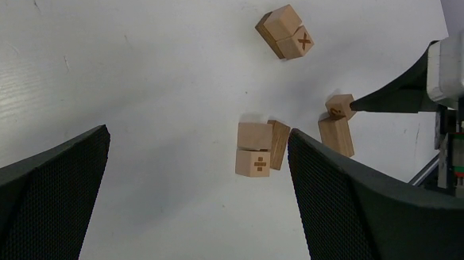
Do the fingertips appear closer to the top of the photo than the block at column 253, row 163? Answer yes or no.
Yes

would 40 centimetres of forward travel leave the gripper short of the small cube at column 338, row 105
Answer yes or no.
No

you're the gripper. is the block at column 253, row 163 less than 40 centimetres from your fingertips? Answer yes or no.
Yes

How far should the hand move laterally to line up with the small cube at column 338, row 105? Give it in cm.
19.5 centimetres to the right

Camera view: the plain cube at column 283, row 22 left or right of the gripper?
Right

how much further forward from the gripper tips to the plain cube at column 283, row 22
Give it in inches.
9.1 inches

